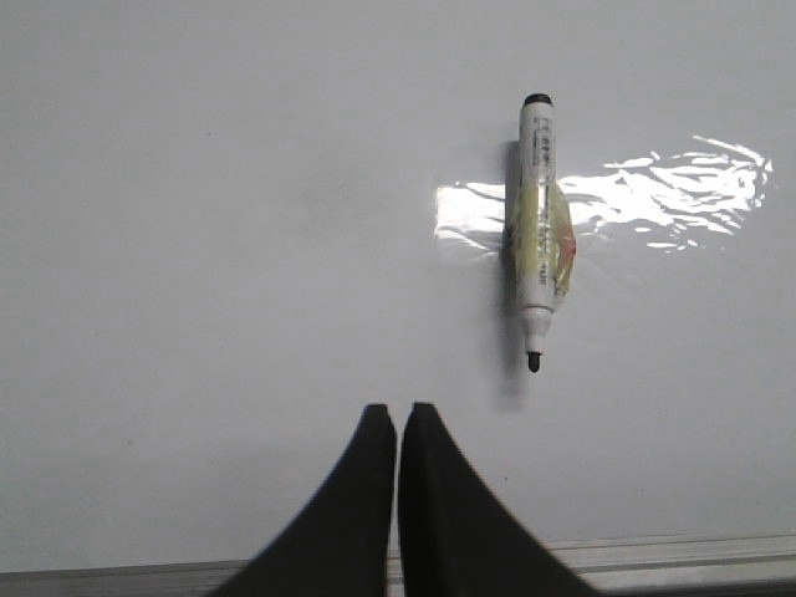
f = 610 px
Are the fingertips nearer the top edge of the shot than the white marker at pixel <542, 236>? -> no
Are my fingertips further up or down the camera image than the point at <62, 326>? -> down
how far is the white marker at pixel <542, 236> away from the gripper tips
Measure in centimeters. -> 16.2
